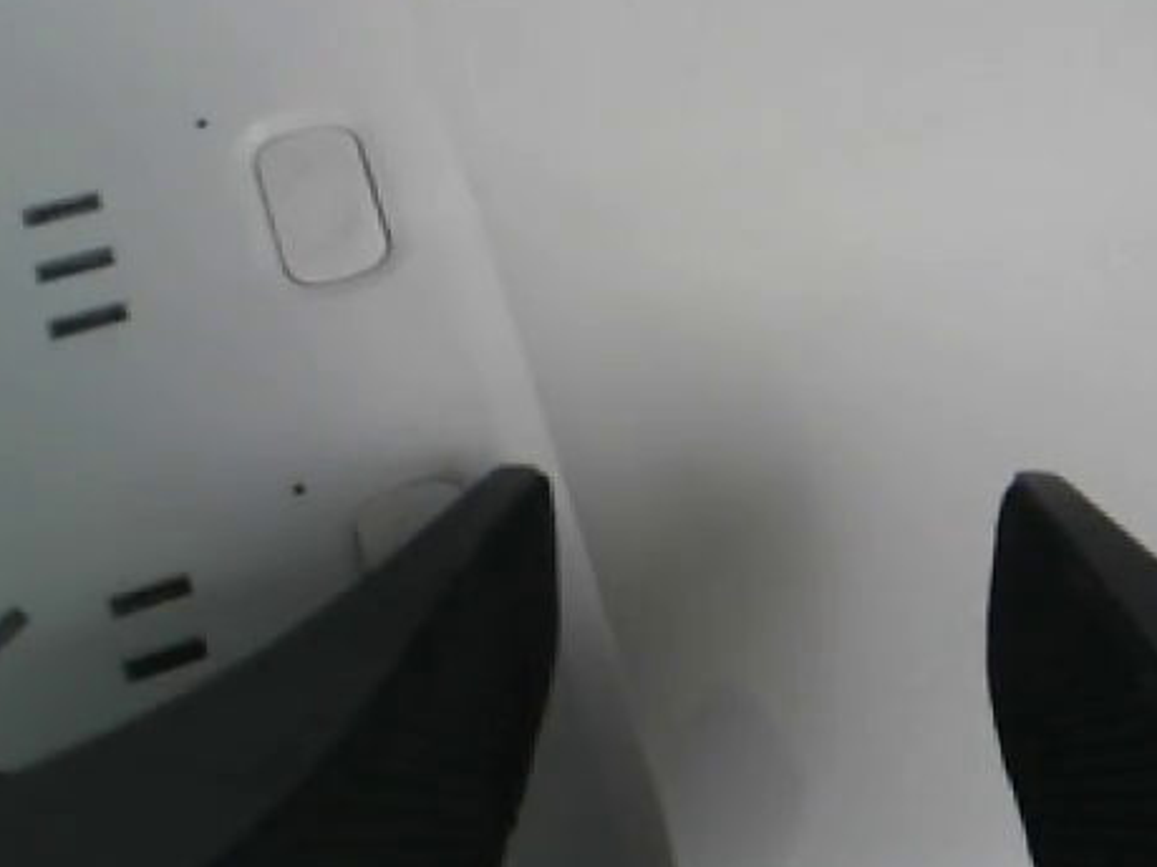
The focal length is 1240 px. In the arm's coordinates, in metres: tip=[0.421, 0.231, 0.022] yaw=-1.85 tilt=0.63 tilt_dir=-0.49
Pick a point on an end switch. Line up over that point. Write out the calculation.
End switch: at (397, 512)
Spot straight below the gripper: (717, 619)
Error right in the picture ≈ -0.037 m
Error up in the picture ≈ 0.010 m
Picture right, in the arm's axes = (cos(yaw), sin(yaw)) = (cos(-1.85), sin(-1.85)) = (-0.276, -0.961)
Picture up, in the arm's axes = (-sin(yaw), cos(yaw)) = (0.961, -0.276)
Move = error right × picture right + error up × picture up = -0.037 × (-0.276, -0.961) + 0.010 × (0.961, -0.276) = (0.020, 0.033) m
New position = tip + move = (0.421, 0.231) + (0.020, 0.033) = (0.441, 0.264) m
Distance to move = √(0.020² + 0.033²) = 0.039 m
Lined up before the move (within 0.02 m)? 0.039 ≥ 0.02, so no
